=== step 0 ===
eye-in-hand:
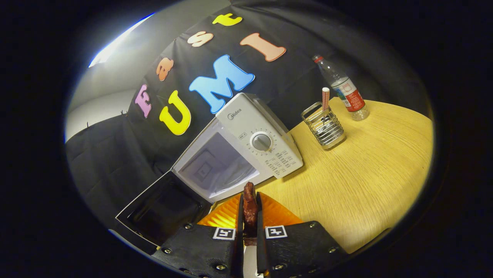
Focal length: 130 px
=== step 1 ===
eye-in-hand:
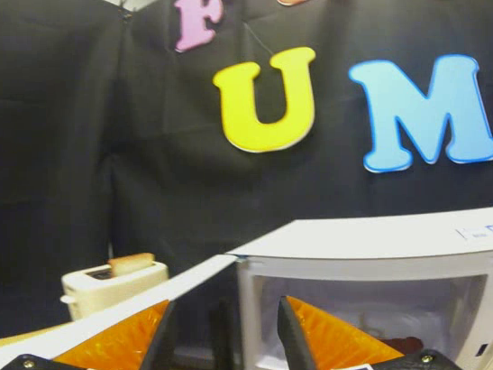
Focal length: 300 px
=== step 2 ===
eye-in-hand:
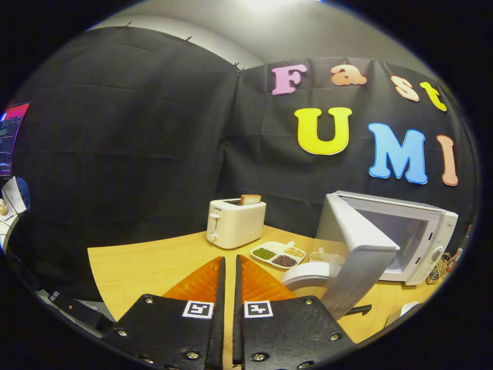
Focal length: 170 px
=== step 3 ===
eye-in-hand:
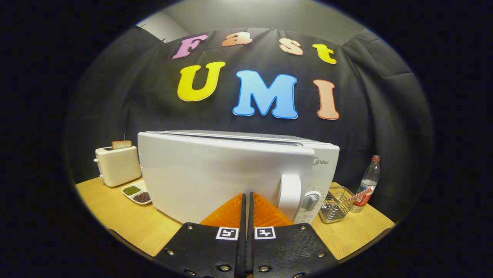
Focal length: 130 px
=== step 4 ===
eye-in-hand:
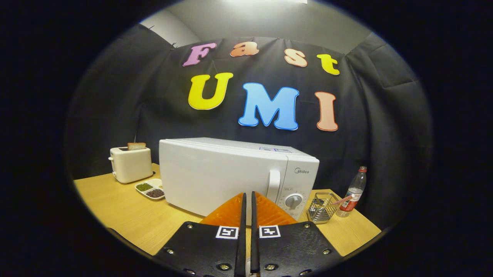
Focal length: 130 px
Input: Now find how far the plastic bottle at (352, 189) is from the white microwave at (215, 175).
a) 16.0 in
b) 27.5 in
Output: a
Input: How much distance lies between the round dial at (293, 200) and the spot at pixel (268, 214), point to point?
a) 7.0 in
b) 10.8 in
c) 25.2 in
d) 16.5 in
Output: a
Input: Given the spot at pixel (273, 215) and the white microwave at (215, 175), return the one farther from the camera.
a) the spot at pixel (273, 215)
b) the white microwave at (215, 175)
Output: b
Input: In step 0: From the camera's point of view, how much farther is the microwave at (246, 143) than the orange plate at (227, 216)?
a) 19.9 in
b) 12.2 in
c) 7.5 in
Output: c
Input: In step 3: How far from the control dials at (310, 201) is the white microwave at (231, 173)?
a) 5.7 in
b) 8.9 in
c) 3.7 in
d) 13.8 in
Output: a
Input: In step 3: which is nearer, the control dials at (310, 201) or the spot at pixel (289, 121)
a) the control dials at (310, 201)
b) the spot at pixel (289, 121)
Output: a
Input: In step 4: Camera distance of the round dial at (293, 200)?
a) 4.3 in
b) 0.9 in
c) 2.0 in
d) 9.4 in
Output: d
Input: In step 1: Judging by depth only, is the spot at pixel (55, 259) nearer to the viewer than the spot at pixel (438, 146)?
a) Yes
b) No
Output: b
